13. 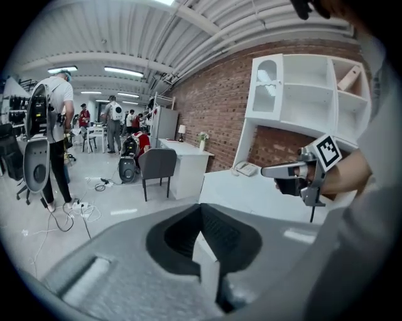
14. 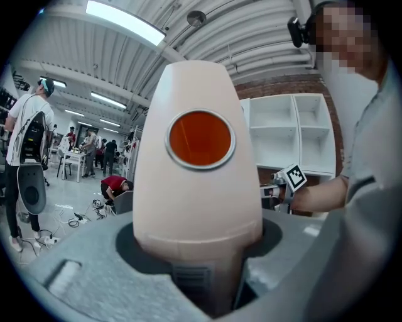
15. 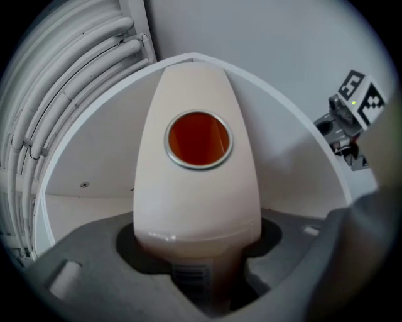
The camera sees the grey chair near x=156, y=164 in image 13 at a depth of 95.1 cm.
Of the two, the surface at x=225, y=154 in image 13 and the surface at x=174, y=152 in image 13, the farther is the surface at x=225, y=154 in image 13.
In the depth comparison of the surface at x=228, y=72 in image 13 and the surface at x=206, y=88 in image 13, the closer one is the surface at x=228, y=72 in image 13.
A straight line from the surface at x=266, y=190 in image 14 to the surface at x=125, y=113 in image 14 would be 505.3 cm long.
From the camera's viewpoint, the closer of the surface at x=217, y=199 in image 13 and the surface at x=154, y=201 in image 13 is the surface at x=217, y=199 in image 13.
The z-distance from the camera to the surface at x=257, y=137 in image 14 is 91.3 cm.
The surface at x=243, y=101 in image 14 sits 81.5 cm from the camera.
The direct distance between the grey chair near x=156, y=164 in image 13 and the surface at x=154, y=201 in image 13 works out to 63.1 cm.
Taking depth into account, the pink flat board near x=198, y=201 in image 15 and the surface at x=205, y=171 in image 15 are 2.0 cm apart.
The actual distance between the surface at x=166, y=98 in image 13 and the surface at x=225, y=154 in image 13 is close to 257.0 cm.
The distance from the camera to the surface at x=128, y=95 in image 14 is 202.7 cm.
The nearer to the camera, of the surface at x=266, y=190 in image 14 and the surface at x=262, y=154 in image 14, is the surface at x=266, y=190 in image 14.
